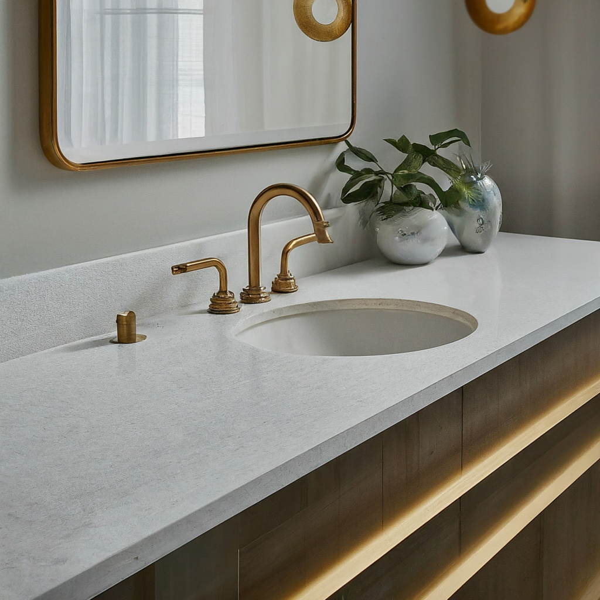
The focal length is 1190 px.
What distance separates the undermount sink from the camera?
approximately 2.19 m
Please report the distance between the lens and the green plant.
approximately 2.35 m
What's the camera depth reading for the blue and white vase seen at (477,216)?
approximately 2.46 m
